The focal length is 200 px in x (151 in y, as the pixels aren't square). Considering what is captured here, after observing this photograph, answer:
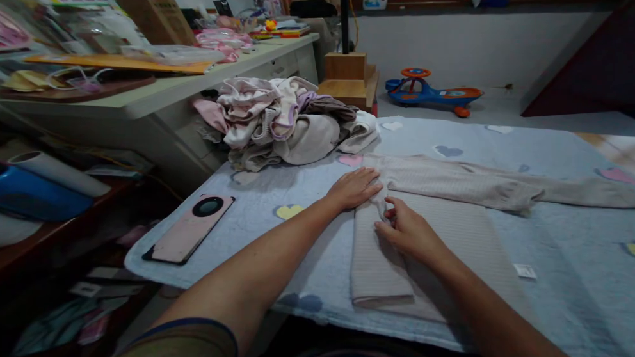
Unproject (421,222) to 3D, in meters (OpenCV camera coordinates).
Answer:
(0.161, 0.090, 0.302)

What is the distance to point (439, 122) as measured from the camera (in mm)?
623

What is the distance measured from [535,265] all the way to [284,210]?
448mm

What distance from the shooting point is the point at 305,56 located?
3.332 ft

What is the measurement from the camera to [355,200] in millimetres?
391

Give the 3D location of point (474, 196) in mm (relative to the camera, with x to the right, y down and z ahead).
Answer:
(326, 52, 384)

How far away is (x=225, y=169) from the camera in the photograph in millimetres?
574

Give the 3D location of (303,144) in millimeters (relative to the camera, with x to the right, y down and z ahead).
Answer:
(-33, -114, 496)

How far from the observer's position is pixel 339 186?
420 mm

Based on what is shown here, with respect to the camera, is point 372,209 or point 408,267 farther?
point 372,209

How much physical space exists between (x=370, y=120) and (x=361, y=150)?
0.377 ft

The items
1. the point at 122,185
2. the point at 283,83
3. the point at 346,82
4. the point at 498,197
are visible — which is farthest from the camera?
the point at 346,82

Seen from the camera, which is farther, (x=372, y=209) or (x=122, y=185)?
(x=122, y=185)

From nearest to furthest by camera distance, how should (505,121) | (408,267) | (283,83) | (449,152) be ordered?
(408,267), (283,83), (449,152), (505,121)

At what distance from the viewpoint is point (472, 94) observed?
1.48m

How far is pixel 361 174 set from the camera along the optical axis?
1.518 feet

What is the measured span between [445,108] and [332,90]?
145.9cm

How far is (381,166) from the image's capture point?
1.637 feet

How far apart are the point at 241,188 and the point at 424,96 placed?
1.94 m

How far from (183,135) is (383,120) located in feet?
2.02

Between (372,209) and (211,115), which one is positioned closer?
(372,209)

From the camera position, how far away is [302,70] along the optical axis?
1016mm

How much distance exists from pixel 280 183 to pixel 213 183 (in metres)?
0.17
